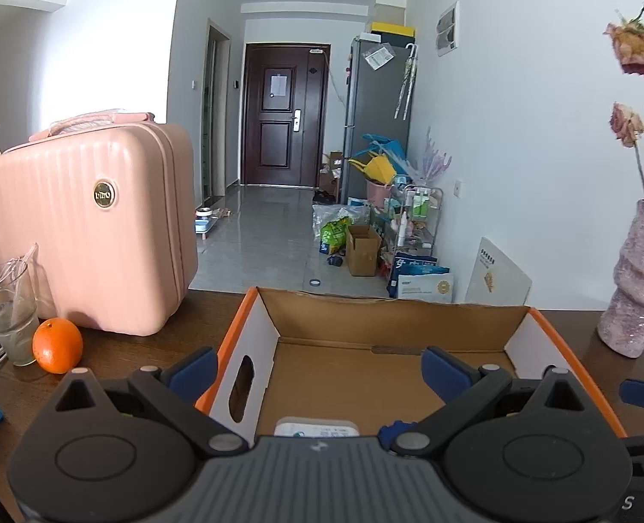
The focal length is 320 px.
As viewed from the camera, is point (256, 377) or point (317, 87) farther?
point (317, 87)

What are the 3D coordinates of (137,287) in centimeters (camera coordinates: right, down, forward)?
(-18.5, 2.5, 28.4)

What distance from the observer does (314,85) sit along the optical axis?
3895 mm

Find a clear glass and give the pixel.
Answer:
(10, 323)

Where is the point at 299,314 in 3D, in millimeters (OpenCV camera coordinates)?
(-23, 55, 334)

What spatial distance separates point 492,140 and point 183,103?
7.987 ft

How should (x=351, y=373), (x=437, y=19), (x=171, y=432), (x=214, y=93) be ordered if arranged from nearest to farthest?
(x=171, y=432)
(x=351, y=373)
(x=437, y=19)
(x=214, y=93)

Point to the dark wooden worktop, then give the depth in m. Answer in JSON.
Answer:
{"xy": [121, 349], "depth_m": 0.301}

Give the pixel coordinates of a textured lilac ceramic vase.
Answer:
(635, 294)

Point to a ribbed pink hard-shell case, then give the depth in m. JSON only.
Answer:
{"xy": [87, 234], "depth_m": 0.253}

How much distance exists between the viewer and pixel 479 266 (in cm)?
129.2

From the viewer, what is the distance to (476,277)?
130.1 centimetres

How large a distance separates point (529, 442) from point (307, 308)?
0.288 m

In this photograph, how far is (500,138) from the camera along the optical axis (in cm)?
114.1

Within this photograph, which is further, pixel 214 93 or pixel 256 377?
pixel 214 93

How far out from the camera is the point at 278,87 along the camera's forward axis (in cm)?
390.4

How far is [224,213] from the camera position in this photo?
3.148 meters

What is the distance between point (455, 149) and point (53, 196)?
1.807 metres

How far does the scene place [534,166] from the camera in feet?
3.012

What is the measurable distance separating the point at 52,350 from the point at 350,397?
308 mm

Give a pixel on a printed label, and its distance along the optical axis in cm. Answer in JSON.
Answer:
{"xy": [316, 428], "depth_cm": 20.1}

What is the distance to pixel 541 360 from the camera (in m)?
0.276
